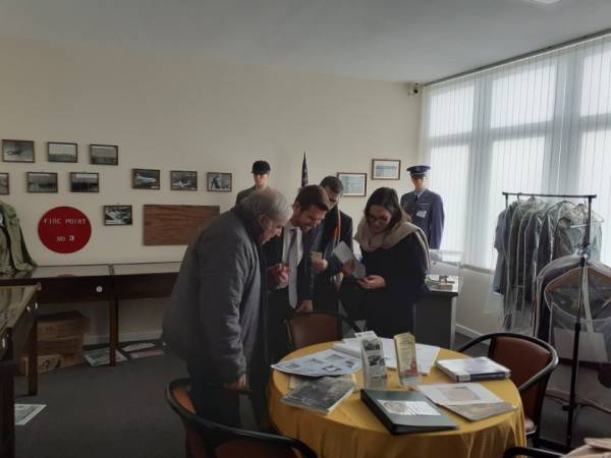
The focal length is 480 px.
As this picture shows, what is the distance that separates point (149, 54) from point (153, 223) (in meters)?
1.57

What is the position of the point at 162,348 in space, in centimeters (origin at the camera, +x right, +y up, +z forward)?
(-132, -110, 446)

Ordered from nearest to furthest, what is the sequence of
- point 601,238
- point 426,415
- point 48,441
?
point 426,415 < point 48,441 < point 601,238

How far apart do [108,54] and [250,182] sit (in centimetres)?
173

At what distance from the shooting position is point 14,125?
163 inches

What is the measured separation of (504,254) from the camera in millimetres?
4004

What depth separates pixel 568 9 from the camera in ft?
10.4

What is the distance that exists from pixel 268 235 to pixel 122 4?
2198 millimetres

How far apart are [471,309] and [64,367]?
3.83 metres

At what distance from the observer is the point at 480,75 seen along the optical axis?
188 inches

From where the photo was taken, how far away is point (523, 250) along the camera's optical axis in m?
3.82

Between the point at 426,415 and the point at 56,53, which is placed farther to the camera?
the point at 56,53

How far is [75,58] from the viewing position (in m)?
4.27

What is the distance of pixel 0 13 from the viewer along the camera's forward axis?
3473 millimetres

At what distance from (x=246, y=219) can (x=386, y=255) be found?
116 cm

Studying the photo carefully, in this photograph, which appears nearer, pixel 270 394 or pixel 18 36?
pixel 270 394

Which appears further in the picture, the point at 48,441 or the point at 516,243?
the point at 516,243

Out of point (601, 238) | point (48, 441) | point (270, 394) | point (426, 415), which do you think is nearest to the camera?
point (426, 415)

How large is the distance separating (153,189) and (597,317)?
375 centimetres

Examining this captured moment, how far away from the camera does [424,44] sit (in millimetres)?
4004

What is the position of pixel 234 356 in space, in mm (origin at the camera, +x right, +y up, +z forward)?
(-269, -486, 1840)

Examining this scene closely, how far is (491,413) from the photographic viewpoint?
1.71 m

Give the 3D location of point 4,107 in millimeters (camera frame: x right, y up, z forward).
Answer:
(-2549, 1031, 4102)
